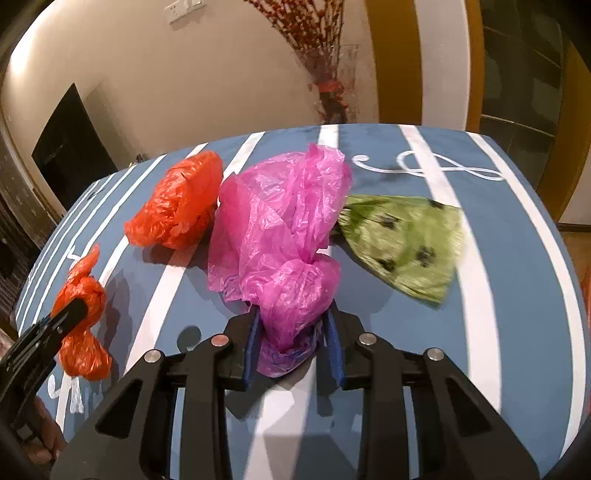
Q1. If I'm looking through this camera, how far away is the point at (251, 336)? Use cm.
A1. 8.3 centimetres

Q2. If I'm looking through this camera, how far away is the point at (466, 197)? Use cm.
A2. 19.1 centimetres

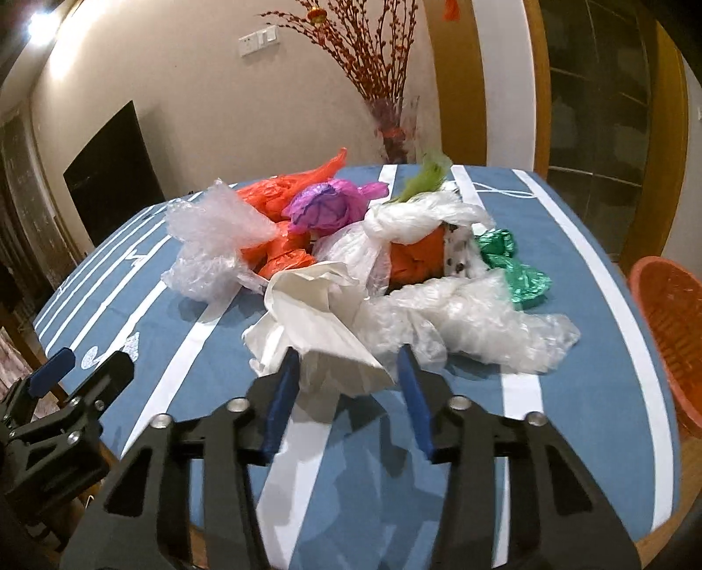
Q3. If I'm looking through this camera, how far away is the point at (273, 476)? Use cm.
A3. 12.5 centimetres

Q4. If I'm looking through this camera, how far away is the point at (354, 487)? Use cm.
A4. 11.7 centimetres

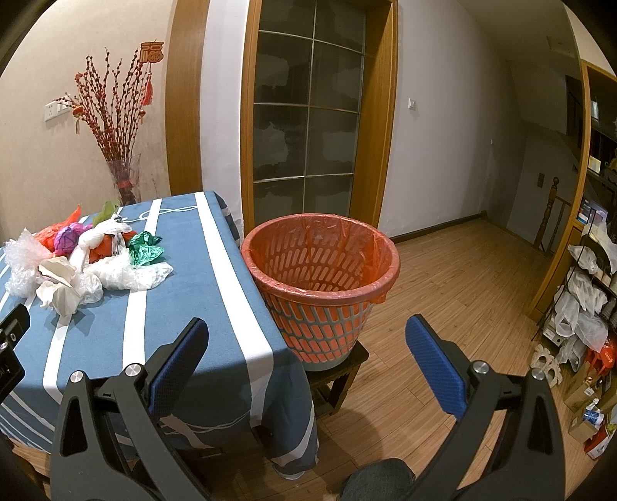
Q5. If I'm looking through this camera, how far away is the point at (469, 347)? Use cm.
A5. 104.5 centimetres

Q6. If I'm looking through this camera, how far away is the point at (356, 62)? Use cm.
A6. 135.2 centimetres

